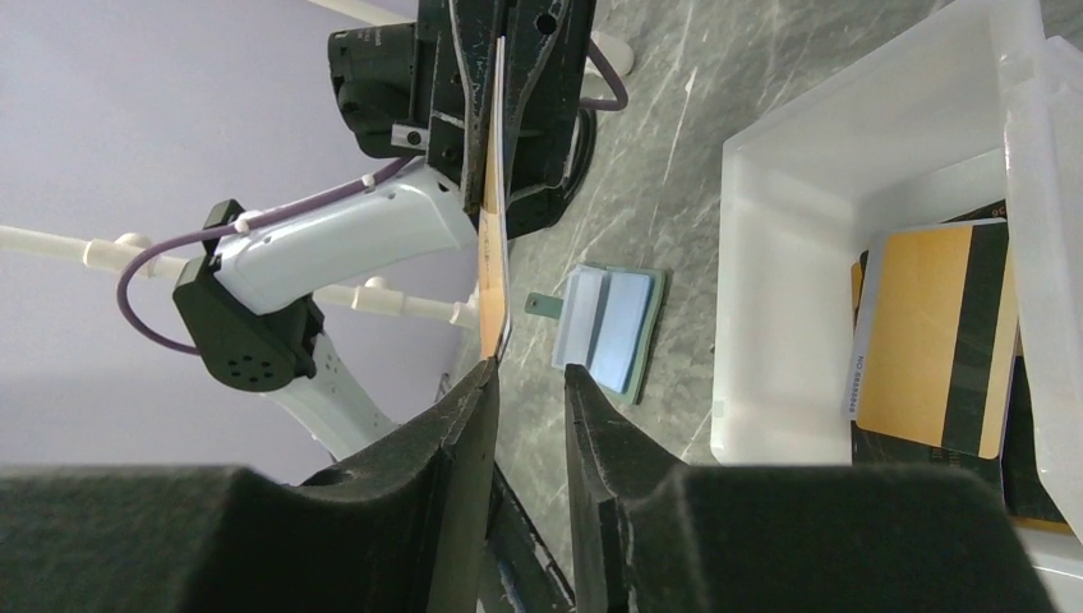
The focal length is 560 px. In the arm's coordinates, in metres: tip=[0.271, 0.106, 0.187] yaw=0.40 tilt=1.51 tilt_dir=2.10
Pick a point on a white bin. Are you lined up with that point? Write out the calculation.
White bin: at (938, 130)
Going straight down, the gripper lands at: (919, 453)
Gap right in the picture ~ 0.061 m
Gap up in the picture ~ 0.108 m
Picture right, in the arm's axes = (cos(yaw), sin(yaw)) = (cos(0.40), sin(0.40)) = (0.921, 0.389)
Picture up, in the arm's axes = (-sin(yaw), cos(yaw)) = (-0.389, 0.921)
Move = gap right * picture right + gap up * picture up = 0.061 * (0.921, 0.389) + 0.108 * (-0.389, 0.921) = (0.014, 0.123) m
Goal = tip + move = (0.271, 0.106) + (0.014, 0.123) = (0.285, 0.229) m
Distance to move = sqrt(0.014**2 + 0.123**2) = 0.124 m
Lined up (within 0.02 m)? 0.124 >= 0.02, so no
